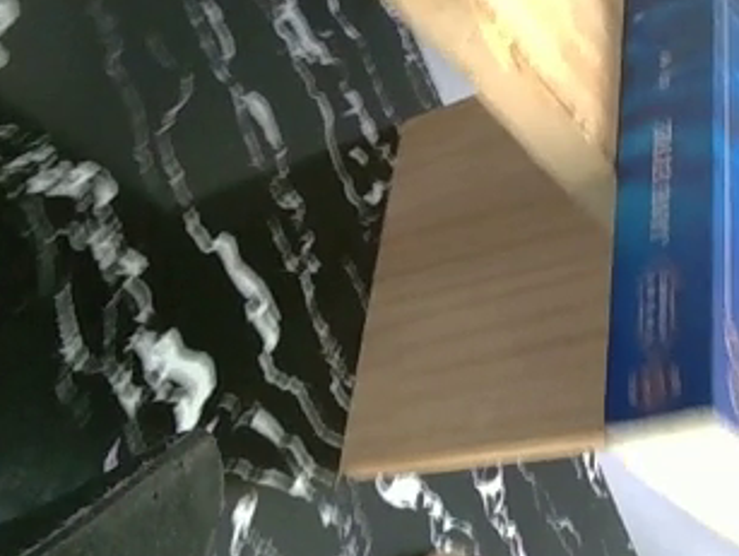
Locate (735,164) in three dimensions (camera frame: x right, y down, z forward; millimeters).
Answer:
(77, -24, 190)

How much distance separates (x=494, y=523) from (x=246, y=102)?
0.26 meters

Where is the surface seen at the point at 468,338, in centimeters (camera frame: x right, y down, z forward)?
(4.4, 2.7, 41.4)

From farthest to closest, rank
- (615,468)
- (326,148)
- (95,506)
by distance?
(615,468), (326,148), (95,506)

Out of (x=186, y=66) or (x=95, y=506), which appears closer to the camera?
(x=95, y=506)

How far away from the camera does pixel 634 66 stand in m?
0.21

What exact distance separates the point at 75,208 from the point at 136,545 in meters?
0.26

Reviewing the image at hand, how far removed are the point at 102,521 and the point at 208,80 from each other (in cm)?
33.4

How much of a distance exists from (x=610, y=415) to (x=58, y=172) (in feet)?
0.82

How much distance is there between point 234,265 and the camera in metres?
0.41

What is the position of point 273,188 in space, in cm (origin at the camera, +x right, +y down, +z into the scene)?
(-4.2, -3.9, 43.4)

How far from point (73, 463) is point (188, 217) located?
0.362 feet

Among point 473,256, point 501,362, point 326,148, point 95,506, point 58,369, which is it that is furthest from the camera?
point 326,148

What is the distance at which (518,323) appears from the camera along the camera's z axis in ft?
1.31

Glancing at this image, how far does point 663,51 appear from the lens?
210mm

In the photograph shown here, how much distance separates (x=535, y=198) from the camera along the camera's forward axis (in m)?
0.43

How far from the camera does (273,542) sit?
391 mm

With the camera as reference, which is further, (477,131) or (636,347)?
(477,131)

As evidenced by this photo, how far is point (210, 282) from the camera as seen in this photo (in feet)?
1.30

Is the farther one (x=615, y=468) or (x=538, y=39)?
(x=615, y=468)

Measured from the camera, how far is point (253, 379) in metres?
0.40

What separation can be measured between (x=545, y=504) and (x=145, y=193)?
309mm

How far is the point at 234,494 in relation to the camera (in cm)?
38.1
